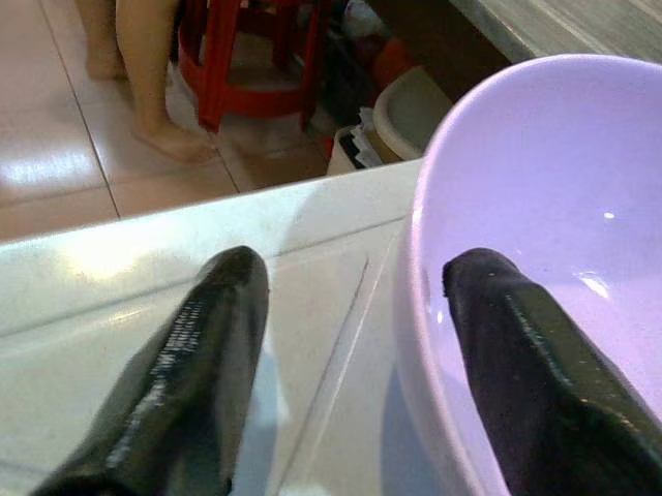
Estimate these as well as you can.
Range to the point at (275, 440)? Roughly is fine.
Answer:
0.10 m
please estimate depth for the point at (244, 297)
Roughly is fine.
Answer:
0.09 m
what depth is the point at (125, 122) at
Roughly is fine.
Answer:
1.03 m
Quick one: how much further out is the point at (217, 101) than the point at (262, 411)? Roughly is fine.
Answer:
0.91 m
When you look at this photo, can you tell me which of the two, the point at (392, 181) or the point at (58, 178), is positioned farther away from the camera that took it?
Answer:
the point at (58, 178)
